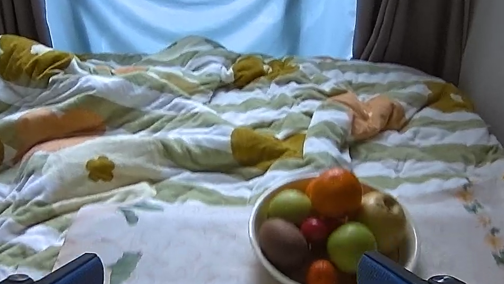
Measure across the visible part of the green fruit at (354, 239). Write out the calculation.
Real size ≈ 5.0 cm
Edge pixels: (334, 264), (365, 226)
Apparent size = √((365 - 334)² + (264 - 226)²) = 49 px
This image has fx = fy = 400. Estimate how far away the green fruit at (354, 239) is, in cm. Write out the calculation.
Distance from the camera = focal length × real size / apparent size = 400 × 5.0 / 49 = 40.8 cm
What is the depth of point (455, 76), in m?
1.379
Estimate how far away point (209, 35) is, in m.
1.578
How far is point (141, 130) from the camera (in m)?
0.983
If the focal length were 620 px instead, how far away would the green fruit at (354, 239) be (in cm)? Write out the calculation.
Distance from the camera = focal length × real size / apparent size = 620 × 5.0 / 49 = 63.3 cm
